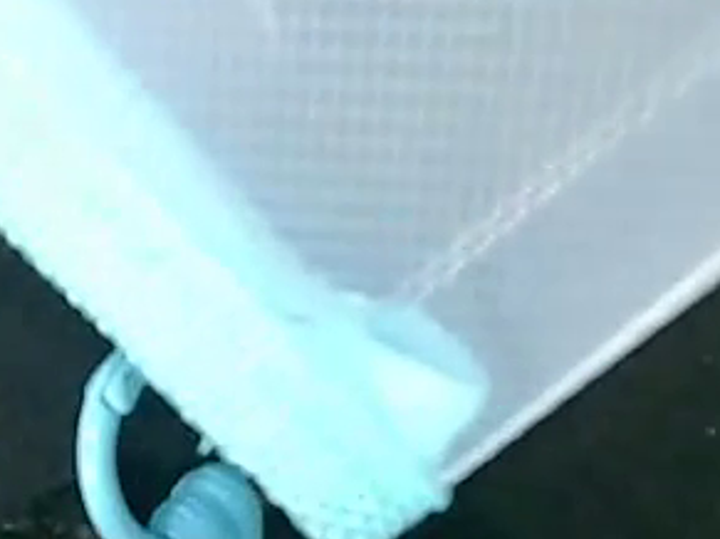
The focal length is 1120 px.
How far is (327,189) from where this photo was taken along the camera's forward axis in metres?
0.115

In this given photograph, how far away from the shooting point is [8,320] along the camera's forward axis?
114 mm

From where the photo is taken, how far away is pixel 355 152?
0.115 meters

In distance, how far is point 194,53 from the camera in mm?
110

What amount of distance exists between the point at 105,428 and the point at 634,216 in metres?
0.058

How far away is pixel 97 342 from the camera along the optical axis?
0.117 m

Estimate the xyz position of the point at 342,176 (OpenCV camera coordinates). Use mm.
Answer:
(-2, -9, 115)

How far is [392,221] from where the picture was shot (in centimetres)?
11.7

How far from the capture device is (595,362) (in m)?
0.122

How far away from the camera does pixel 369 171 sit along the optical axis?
0.378ft

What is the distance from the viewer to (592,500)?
12.8 cm

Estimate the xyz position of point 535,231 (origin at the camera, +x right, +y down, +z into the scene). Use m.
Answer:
(0.018, -0.004, 0.118)

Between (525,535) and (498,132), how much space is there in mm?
46

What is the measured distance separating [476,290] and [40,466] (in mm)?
51

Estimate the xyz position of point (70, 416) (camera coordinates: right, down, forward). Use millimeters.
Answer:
(-31, 16, 119)

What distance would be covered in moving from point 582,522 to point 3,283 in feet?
0.227

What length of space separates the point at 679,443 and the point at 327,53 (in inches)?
2.24
